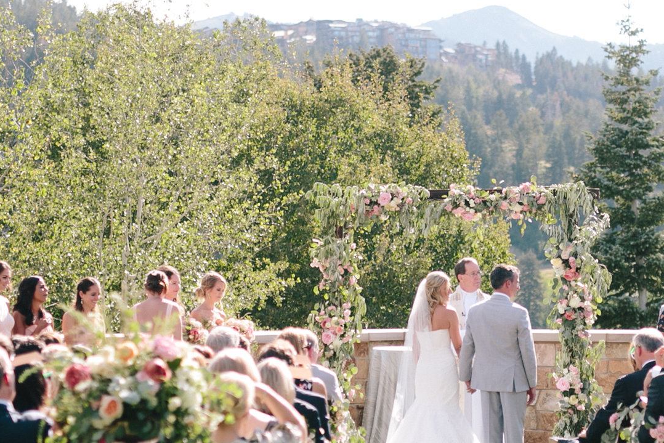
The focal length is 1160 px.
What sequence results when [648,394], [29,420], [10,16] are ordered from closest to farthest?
[29,420], [648,394], [10,16]

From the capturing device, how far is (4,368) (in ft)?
18.4

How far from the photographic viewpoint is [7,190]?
21.5 meters

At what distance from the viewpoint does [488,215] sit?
1325cm

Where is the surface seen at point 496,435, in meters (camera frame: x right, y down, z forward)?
(1.51, 1.97, 10.68)

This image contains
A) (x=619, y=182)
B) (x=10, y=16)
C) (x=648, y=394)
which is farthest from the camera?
(x=619, y=182)

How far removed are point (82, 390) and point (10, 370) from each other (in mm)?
1145

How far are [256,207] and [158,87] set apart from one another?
3.51m

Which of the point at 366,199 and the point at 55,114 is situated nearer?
the point at 366,199

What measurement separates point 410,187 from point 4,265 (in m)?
4.77

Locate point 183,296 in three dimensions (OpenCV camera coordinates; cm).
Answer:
(-264, 134, 2147)

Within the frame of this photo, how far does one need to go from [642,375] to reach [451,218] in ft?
17.7

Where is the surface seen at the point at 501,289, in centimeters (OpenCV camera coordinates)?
(153, 62, 1046)

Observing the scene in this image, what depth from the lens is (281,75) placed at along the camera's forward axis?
5034 centimetres

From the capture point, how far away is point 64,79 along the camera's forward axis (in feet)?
76.4

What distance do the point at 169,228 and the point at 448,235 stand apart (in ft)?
78.3

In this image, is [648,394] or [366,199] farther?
[366,199]

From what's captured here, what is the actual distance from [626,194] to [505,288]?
2774cm

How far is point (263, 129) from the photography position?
4177cm

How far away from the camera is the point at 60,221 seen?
20.8m

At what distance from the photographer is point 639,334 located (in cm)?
839

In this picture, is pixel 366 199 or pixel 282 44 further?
pixel 282 44

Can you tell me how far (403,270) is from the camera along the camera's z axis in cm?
4366
